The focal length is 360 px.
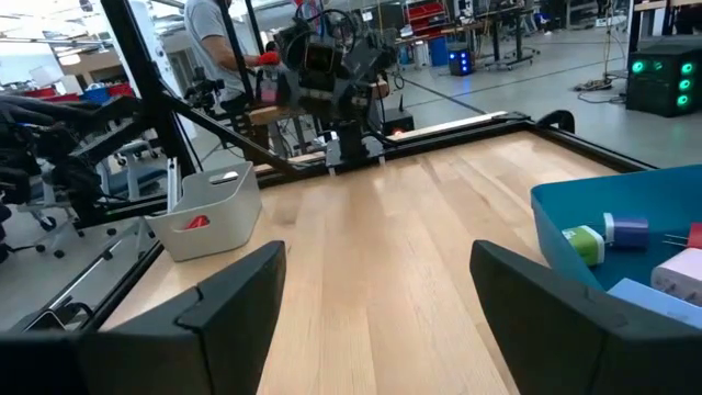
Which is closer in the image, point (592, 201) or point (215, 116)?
point (592, 201)

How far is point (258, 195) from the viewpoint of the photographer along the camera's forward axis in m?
0.664

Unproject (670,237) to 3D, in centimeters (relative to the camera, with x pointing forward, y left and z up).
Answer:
(35.1, -31.9, -4.3)

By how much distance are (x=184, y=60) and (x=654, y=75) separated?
217.84 inches

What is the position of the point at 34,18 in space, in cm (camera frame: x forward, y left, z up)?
(391.5, 347.4, 194.5)

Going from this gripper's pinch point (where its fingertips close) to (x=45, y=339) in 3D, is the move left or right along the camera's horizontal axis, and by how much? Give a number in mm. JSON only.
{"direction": "left", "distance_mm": 40}

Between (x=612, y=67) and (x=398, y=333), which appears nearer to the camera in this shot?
(x=398, y=333)

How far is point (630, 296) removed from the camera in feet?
0.880

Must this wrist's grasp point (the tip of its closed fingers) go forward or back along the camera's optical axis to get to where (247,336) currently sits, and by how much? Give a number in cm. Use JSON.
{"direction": "back", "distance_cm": 3.2}

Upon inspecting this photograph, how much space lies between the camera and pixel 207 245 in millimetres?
529

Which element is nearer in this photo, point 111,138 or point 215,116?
point 111,138

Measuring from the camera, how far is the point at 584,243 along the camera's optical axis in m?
0.330

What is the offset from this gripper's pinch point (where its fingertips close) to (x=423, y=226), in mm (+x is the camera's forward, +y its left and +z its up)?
(373, -90, -25)

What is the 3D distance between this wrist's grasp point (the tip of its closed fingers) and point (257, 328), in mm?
43

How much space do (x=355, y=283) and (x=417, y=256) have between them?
8.2 centimetres

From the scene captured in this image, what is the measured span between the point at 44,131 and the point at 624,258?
94.7 centimetres

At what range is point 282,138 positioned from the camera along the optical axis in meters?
2.063

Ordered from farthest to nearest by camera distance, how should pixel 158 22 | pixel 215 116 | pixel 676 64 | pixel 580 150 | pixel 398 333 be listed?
pixel 158 22 → pixel 676 64 → pixel 215 116 → pixel 580 150 → pixel 398 333

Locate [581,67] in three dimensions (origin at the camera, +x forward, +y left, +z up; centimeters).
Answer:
(469.4, -308.9, 168.6)

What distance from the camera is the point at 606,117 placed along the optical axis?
10.090ft

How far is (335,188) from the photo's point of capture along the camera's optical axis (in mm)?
687

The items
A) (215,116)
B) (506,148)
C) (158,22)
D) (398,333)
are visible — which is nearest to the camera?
(398,333)

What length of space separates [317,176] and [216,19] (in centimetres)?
173.9

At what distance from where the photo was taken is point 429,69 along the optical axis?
250.98 inches

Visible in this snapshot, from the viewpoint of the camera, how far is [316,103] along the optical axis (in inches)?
22.18

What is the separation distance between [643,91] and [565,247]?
3686 mm
